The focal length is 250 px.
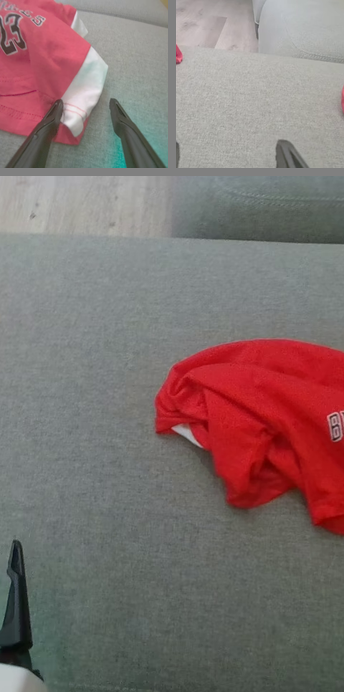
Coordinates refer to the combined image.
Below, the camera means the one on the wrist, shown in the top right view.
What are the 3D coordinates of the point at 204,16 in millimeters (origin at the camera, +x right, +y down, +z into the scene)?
(-490, -584, 2255)

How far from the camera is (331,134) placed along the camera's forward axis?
0.800 feet

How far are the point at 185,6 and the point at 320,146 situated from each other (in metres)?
2.56

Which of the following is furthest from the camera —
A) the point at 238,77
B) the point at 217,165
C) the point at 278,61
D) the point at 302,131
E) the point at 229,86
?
the point at 278,61

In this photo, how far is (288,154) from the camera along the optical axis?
9.2 cm

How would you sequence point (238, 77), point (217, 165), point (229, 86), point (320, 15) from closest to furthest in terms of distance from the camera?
point (217, 165)
point (229, 86)
point (238, 77)
point (320, 15)

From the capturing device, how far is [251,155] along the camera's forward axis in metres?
0.20

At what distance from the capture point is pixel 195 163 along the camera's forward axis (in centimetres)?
18.4

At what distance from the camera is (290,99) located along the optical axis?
0.957ft

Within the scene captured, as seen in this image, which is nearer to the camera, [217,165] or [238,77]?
[217,165]

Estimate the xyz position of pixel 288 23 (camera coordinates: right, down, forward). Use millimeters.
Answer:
(90, -194, 877)

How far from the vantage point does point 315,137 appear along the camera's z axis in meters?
0.24

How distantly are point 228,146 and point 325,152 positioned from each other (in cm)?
8.6

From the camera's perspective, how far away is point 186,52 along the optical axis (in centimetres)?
39.9

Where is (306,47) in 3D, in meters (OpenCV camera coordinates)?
(0.116, -0.089, 0.674)

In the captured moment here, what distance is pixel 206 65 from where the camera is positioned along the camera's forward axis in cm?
35.7

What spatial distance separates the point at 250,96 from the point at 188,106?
73 millimetres

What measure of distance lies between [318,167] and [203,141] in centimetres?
9.8

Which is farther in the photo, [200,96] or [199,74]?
[199,74]

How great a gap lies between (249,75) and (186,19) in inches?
76.26

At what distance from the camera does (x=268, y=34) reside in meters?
1.04

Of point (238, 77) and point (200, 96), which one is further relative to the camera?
point (238, 77)

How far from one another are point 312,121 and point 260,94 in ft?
0.22
